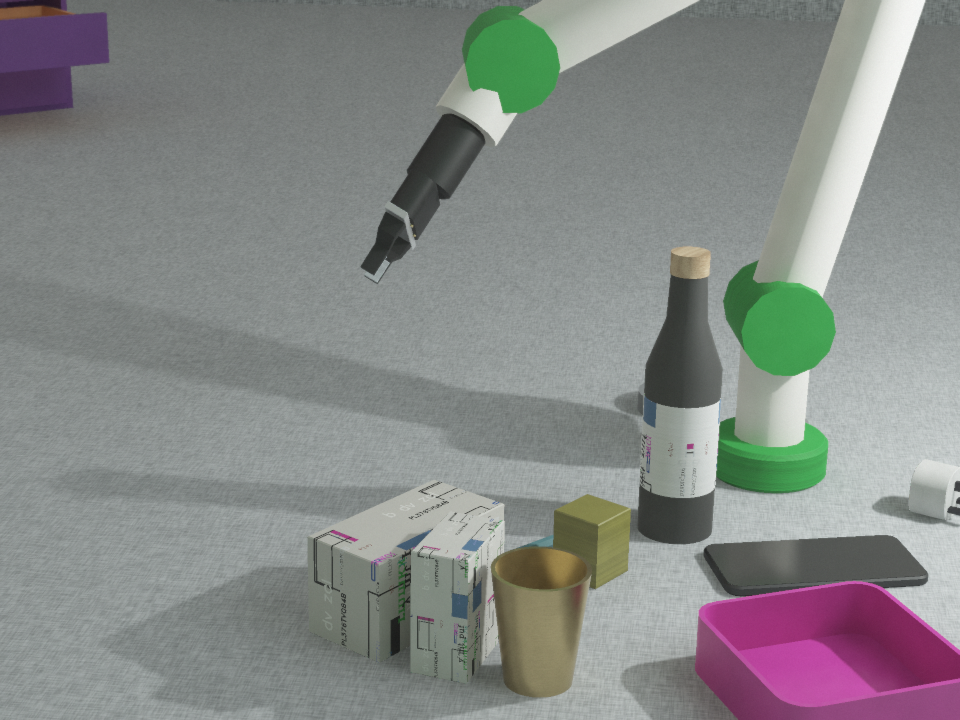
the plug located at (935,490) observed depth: 1.4 metres
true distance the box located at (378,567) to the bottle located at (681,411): 0.3 metres
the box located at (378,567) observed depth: 1.1 metres
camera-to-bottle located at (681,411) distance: 1.3 metres
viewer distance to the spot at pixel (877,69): 1.3 metres
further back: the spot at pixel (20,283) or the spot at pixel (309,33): The spot at pixel (309,33)
